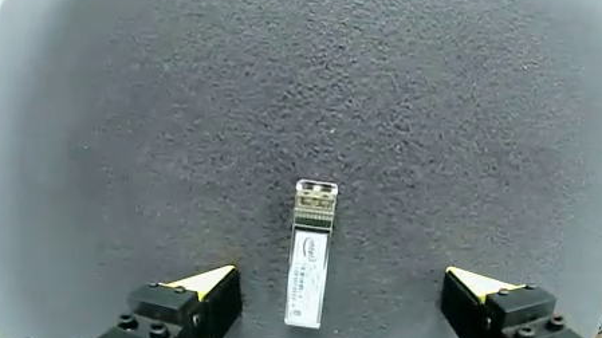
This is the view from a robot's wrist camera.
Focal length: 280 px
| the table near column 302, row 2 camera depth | 10 centimetres |
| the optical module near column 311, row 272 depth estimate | 9 centimetres |
